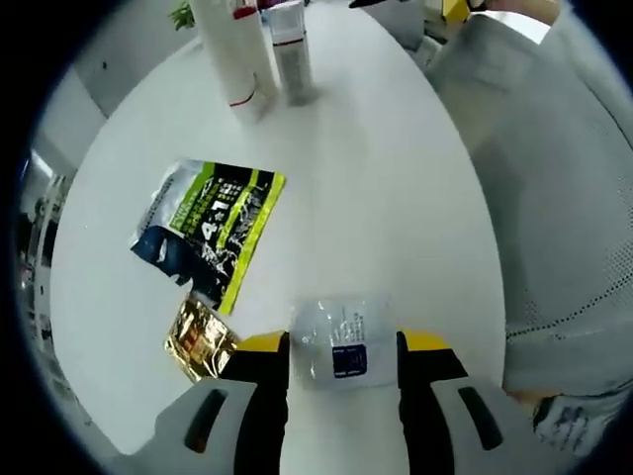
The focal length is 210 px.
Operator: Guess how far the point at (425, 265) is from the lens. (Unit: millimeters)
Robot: ~141 millimeters
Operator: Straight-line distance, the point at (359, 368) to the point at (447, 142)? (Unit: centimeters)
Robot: ~22.1 centimeters
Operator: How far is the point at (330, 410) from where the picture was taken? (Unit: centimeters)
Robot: ~11.1 centimeters
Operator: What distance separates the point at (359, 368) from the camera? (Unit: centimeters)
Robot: ~12.1 centimeters
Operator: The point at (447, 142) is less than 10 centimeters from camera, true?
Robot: No
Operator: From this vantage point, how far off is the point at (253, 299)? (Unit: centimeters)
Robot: ~13.5 centimeters
